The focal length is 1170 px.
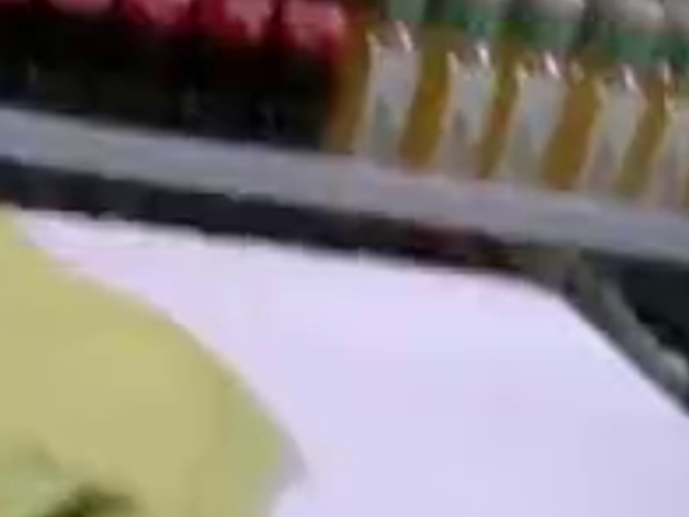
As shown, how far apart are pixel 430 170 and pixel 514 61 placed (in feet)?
0.406

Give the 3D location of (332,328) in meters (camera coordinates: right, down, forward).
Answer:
(-0.007, 0.032, 0.519)

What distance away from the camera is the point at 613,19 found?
1.163 m

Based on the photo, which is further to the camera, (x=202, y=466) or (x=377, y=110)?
(x=377, y=110)

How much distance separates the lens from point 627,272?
1.438 meters

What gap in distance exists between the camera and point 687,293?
4.498 ft

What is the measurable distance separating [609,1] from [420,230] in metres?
0.314

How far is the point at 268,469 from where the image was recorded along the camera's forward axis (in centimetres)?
37.6

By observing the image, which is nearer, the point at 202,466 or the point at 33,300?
the point at 202,466

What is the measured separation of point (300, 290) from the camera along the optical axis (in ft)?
1.843

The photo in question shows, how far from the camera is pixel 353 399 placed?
0.450 m

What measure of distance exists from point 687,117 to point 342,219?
1.193 feet

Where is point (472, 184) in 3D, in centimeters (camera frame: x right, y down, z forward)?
(11.8, -6.7, 115.5)

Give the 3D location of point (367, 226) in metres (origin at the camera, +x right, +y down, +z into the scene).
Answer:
(0.021, -0.032, 1.327)

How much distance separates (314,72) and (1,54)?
28.8 centimetres

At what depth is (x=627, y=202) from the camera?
121.2cm

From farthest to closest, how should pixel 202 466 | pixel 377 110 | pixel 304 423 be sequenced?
pixel 377 110 > pixel 304 423 > pixel 202 466

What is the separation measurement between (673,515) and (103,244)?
0.287 meters

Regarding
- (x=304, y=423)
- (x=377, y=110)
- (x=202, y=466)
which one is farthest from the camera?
(x=377, y=110)

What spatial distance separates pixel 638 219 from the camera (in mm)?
1210

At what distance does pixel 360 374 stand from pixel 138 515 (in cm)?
16.6

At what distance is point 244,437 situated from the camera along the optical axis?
0.390m
